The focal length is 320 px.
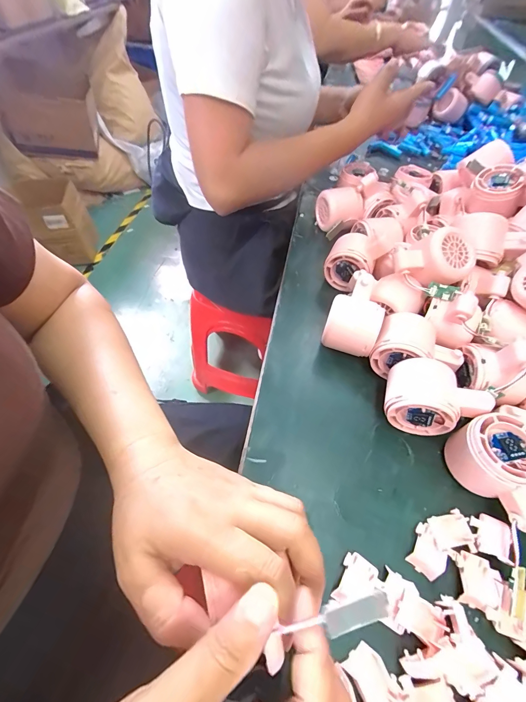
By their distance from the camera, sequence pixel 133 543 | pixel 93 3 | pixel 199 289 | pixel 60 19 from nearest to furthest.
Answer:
1. pixel 133 543
2. pixel 199 289
3. pixel 60 19
4. pixel 93 3

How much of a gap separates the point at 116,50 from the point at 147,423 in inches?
87.75

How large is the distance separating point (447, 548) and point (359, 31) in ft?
3.64

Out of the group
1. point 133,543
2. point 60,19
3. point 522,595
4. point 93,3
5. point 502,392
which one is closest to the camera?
point 133,543

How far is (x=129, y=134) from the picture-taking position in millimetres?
1801

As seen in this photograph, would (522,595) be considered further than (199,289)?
No

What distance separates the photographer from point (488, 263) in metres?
0.36

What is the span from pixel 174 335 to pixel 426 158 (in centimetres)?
109.5

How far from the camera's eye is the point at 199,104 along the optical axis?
15.55 inches

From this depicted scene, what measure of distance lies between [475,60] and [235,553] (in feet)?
3.64

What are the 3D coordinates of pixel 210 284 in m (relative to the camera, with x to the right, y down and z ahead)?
(-0.117, -0.147, 0.699)

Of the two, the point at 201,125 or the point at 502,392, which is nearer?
the point at 502,392

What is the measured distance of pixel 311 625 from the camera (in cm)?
14.7

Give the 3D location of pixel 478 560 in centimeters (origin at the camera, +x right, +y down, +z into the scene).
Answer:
(16.3, 15.9, 23.9)

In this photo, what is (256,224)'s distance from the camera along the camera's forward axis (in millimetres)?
613

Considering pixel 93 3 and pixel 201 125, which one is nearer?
pixel 201 125

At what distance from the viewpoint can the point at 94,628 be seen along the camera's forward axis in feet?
0.88

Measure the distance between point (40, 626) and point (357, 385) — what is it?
34.7 centimetres

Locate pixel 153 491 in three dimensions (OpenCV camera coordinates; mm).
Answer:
(-70, 90, 201)

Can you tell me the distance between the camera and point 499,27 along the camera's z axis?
1591 millimetres

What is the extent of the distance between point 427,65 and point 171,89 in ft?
2.01

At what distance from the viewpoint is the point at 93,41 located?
63.31 inches

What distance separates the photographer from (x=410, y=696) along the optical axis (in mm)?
192
